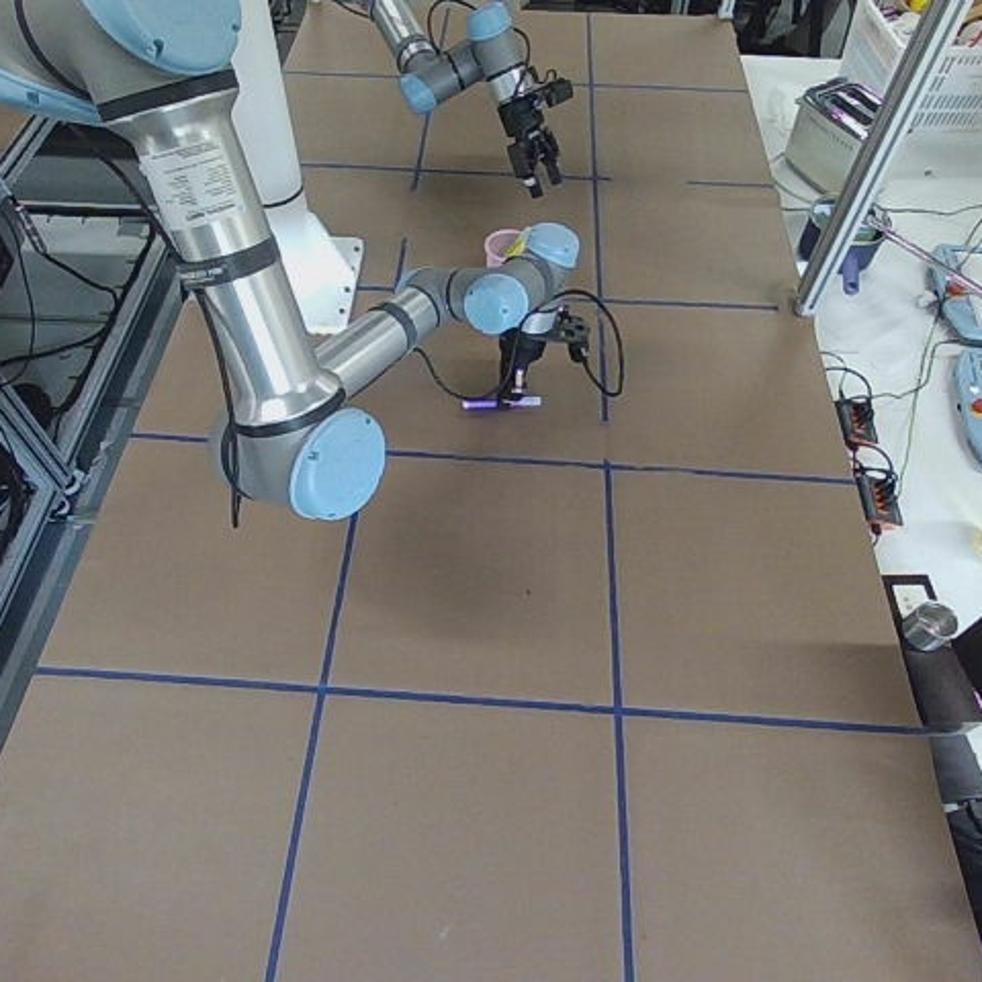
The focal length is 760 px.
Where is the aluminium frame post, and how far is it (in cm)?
(872, 189), 120.0 cm
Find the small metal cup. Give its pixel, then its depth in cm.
(929, 627), 108.9 cm
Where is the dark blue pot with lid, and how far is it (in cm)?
(864, 254), 165.0 cm
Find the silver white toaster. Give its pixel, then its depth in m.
(833, 119), 1.763 m
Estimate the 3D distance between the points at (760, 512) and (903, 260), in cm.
90.7
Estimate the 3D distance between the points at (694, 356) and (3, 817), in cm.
126.6
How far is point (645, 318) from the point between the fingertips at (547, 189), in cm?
30.8
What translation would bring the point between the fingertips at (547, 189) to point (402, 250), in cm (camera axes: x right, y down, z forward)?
-28.6, 8.1, 11.9
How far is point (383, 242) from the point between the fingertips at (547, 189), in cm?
35.6
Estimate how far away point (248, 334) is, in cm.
69.6
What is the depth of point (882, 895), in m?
0.885
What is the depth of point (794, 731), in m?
0.992
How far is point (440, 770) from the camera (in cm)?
96.3
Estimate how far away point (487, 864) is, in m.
0.904
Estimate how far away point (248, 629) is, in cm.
107.4
